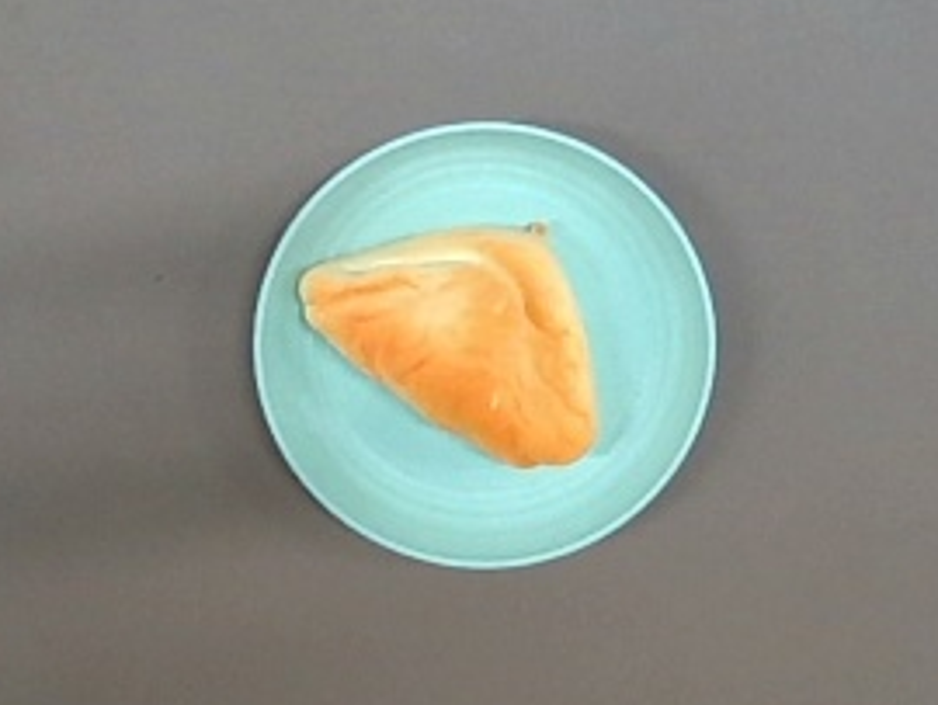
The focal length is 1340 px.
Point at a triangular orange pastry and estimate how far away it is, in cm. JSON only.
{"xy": [463, 321], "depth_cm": 55.3}
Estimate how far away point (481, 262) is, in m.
0.561
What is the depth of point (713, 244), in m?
0.590
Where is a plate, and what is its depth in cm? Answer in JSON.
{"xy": [387, 470], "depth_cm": 60.4}
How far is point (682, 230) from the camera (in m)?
0.572
